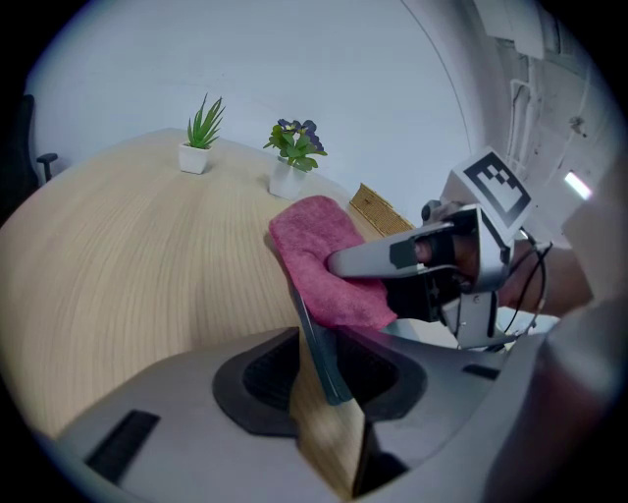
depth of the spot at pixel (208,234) 139 millimetres
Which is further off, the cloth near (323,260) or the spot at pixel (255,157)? The spot at pixel (255,157)
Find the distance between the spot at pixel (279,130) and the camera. 207 millimetres
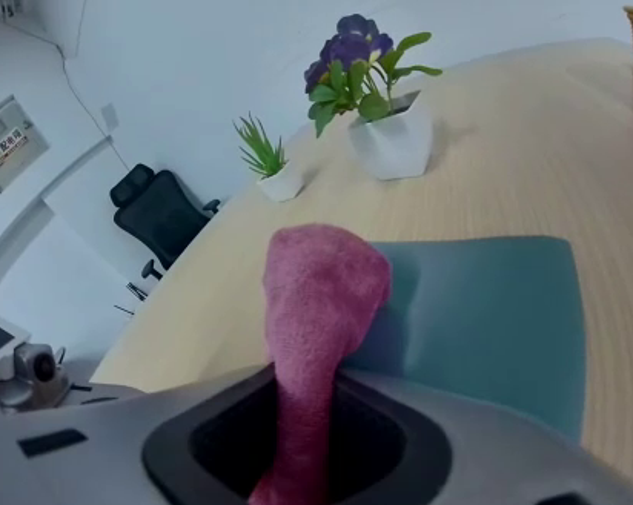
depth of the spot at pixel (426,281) 126 millimetres
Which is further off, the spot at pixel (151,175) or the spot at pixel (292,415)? The spot at pixel (151,175)
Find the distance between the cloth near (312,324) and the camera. 94 millimetres
